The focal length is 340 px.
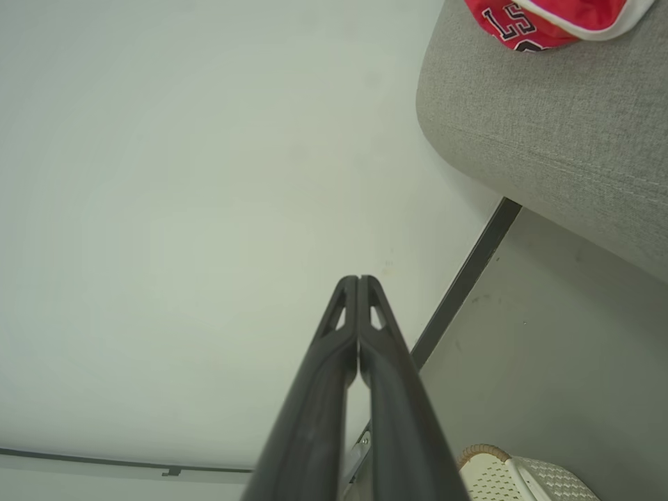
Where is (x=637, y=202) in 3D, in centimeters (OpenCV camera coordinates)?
(15.4, -2.5, 15.5)

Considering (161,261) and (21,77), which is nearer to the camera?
(21,77)

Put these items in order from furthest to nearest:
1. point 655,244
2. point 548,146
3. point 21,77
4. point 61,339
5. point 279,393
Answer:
point 279,393, point 61,339, point 21,77, point 548,146, point 655,244

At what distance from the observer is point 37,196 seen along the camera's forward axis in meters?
0.541

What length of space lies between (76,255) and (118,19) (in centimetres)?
35.6

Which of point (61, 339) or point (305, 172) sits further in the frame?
point (61, 339)

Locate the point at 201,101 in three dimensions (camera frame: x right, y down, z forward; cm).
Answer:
(-18.2, -20.6, 51.1)

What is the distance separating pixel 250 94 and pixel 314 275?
1.039 feet

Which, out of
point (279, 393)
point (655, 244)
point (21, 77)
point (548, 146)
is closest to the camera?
point (655, 244)

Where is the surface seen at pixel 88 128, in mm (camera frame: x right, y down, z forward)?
(-335, -167, 510)

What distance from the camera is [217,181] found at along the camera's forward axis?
56.2 cm

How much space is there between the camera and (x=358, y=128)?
1.786 ft

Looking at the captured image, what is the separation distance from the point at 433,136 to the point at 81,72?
18.08 inches

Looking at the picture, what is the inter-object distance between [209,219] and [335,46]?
0.324 metres

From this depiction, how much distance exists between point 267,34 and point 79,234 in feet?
1.368

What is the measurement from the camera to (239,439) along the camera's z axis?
2.782 ft

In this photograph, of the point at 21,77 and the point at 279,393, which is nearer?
the point at 21,77

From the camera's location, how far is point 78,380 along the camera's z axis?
0.707 metres

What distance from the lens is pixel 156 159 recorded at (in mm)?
540

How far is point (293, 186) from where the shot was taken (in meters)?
0.577

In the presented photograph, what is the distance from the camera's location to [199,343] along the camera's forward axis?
702mm

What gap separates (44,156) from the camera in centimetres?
51.8

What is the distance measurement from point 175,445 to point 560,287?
0.915m
